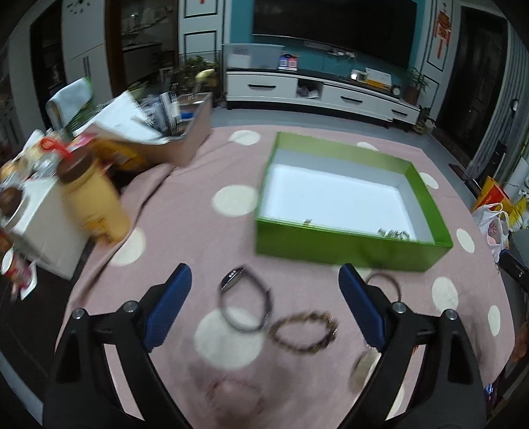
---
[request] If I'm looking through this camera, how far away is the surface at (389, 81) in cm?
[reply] ~159.0 centimetres
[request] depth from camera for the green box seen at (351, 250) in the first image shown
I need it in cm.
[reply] ~22.1 centimetres
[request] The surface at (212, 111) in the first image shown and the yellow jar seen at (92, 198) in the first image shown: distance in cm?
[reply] ~173.8 centimetres
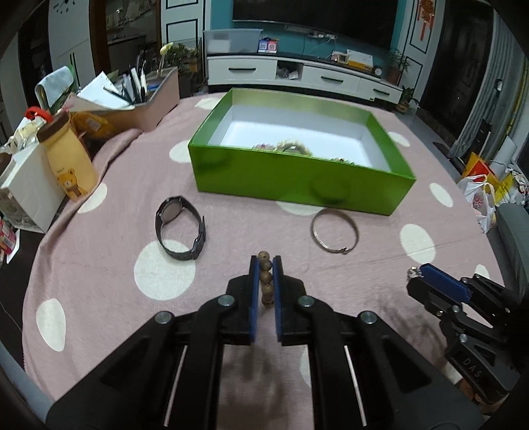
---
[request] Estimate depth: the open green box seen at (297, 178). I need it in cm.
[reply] ~22.4 centimetres
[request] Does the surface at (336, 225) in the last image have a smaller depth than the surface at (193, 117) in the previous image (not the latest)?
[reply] yes
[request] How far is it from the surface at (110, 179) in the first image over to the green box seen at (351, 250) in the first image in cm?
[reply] ~40.6 centimetres
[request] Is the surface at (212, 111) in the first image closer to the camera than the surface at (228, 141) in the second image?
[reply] no
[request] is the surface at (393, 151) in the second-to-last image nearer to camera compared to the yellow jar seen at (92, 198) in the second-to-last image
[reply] no
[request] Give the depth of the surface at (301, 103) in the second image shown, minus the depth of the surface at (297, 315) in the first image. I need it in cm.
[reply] 13.2 centimetres
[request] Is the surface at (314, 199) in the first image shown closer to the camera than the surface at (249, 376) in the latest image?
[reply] no
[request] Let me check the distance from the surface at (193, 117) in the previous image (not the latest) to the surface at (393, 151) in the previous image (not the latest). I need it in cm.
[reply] ~53.0 centimetres
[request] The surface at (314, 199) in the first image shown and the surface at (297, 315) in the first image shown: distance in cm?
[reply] ~19.4 centimetres
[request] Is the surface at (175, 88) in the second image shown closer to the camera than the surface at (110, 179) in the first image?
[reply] no
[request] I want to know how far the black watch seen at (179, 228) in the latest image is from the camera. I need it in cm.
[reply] ~22.1 centimetres
